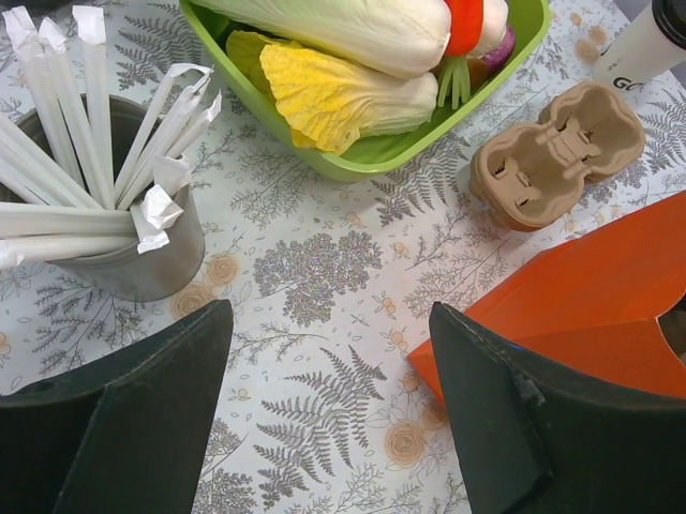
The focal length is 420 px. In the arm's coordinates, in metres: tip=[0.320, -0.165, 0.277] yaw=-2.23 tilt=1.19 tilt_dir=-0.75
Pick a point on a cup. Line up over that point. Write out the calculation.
Cup: pixel (134, 277)
Where the gripper would land: (270, 359)
Error right in the image ≈ -0.105 m
Error up in the image ≈ 0.047 m
Image right, in the arm's axes = (cos(yaw), sin(yaw)) = (cos(-2.23), sin(-2.23)) = (-0.612, -0.790)
Image up, in the arm's axes = (-sin(yaw), cos(yaw)) = (0.790, -0.612)
Move = error right × image right + error up × image up = -0.105 × (-0.612, -0.790) + 0.047 × (0.790, -0.612) = (0.101, 0.054) m
Goal = tip + move = (0.320, -0.165) + (0.101, 0.054) = (0.421, -0.111) m
Distance to move = √(0.101² + 0.054²) = 0.115 m
Lined up before the move (within 0.02 m)? 0.115 ≥ 0.02, so no
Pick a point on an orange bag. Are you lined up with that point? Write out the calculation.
Orange bag: pixel (584, 304)
Where the gripper would land: (270, 359)
Error right in the image ≈ 0.170 m
Error up in the image ≈ 0.023 m
Image right, in the arm's axes = (cos(yaw), sin(yaw)) = (cos(-2.23), sin(-2.23)) = (-0.612, -0.790)
Image up, in the arm's axes = (-sin(yaw), cos(yaw)) = (0.790, -0.612)
Move = error right × image right + error up × image up = 0.170 × (-0.612, -0.790) + 0.023 × (0.790, -0.612) = (-0.086, -0.148) m
Goal = tip + move = (0.320, -0.165) + (-0.086, -0.148) = (0.234, -0.313) m
Distance to move = √((-0.086)² + (-0.148)²) = 0.171 m
Lined up (within 0.02 m)? 0.171 ≥ 0.02, so no
